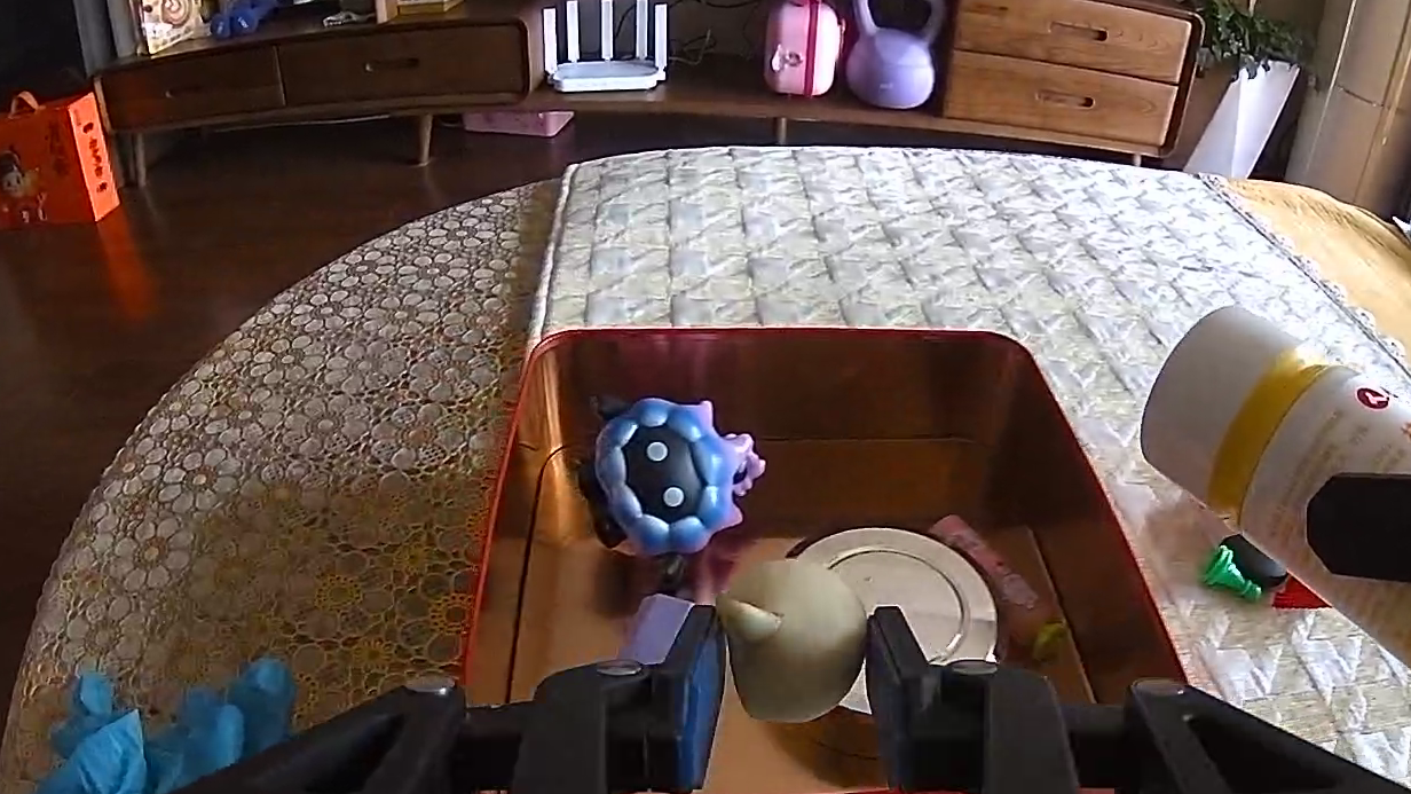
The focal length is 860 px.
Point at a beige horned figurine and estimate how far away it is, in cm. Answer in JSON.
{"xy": [793, 618], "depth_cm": 13.8}
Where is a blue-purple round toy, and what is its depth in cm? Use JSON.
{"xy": [665, 478], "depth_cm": 26.1}
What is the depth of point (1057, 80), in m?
1.568
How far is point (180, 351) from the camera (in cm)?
116.8
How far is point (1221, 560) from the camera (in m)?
0.295
